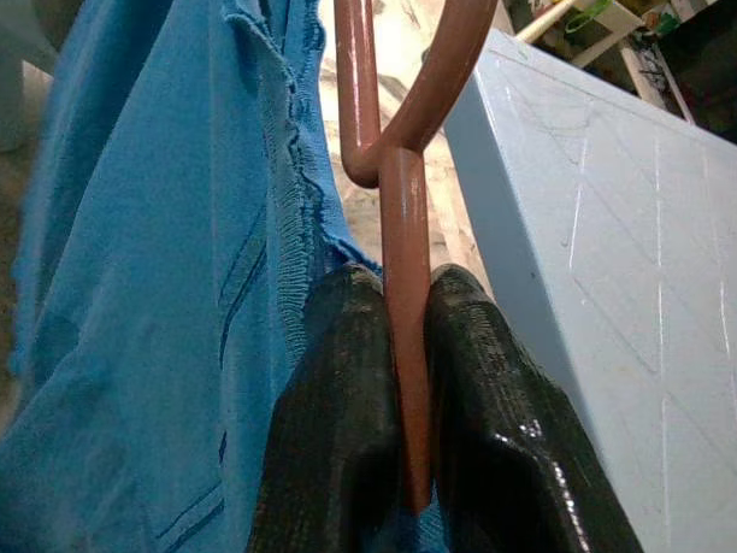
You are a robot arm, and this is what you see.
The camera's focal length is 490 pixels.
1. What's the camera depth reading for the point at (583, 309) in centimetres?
Looks like 32.5 cm.
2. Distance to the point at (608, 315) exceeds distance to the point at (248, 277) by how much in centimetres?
The point at (608, 315) sits 22.4 cm further back.
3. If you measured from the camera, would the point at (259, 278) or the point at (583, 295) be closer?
The point at (259, 278) is the nearer one.
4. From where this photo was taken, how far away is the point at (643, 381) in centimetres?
33.9 cm.
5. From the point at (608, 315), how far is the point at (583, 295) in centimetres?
That's roughly 3.0 cm.
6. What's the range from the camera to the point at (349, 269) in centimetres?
Close to 8.9 cm.
